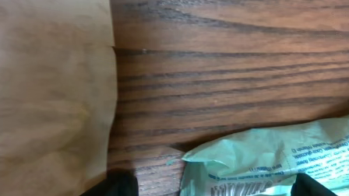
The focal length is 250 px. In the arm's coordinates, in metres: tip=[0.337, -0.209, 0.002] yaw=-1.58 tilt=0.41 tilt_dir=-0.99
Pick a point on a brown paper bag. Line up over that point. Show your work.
Brown paper bag: at (32, 80)
Going straight down, the gripper lands at: (208, 184)
Error right in the image ~ -0.053 m
Error up in the image ~ 0.041 m
Image right, in the arm's axes = (cos(yaw), sin(yaw)) = (cos(-1.58), sin(-1.58)) = (-0.009, -1.000)
Image up, in the arm's axes = (-sin(yaw), cos(yaw)) = (1.000, -0.009)
Move = error right * image right + error up * image up = -0.053 * (-0.009, -1.000) + 0.041 * (1.000, -0.009) = (0.041, 0.053) m
Goal = tip + move = (0.337, -0.209) + (0.041, 0.053) = (0.378, -0.156) m
Distance to move = sqrt(0.041**2 + 0.053**2) = 0.067 m
Lined up before moving (within 0.02 m)? 0.067 >= 0.02, so no
